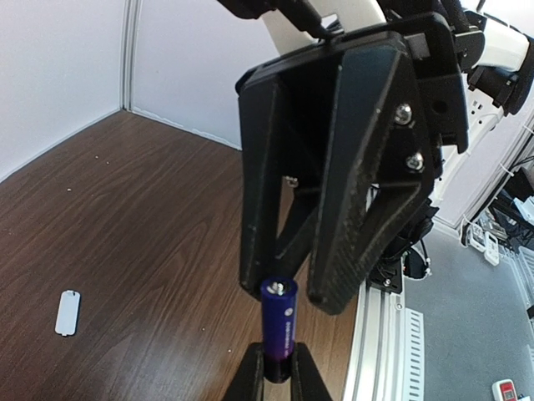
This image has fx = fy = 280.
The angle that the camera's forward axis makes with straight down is 52°.
